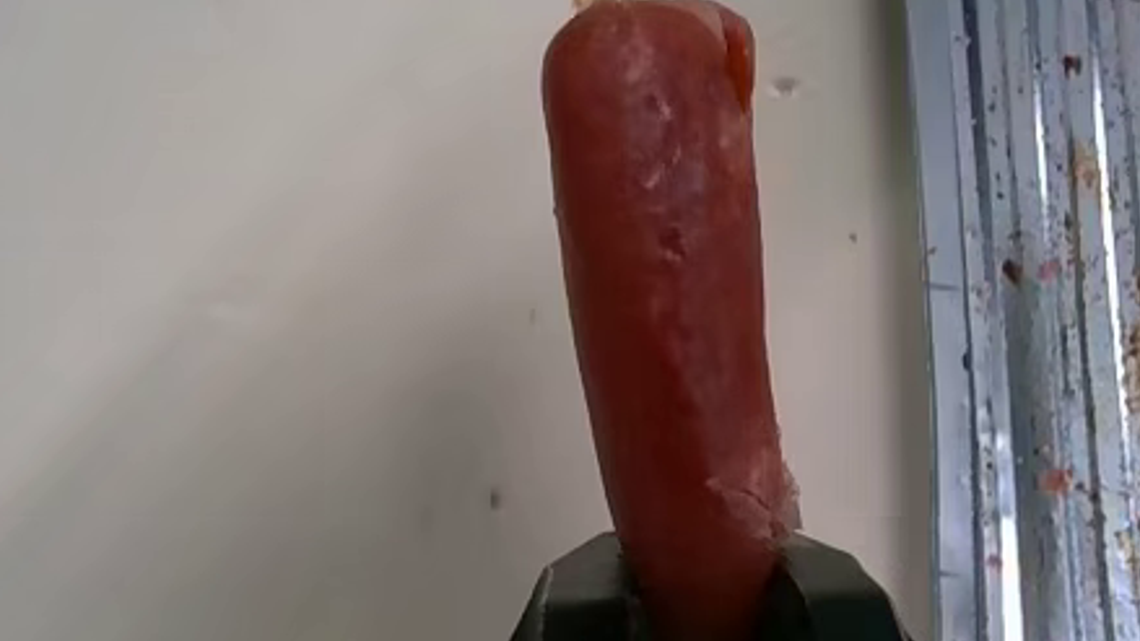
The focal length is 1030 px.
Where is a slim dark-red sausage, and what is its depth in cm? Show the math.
Location: (663, 294)
Edges: (611, 508), (786, 492)
Size in pixels = √((786 − 611)² + (508 − 492)²) = 176 px
Physical size ≈ 1.4 cm
Depth = focal length × physical size / size in pixels = 1030 × 1.4 / 176 = 8.2 cm
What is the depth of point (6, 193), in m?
0.17
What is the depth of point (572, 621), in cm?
7.5
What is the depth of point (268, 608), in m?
0.16
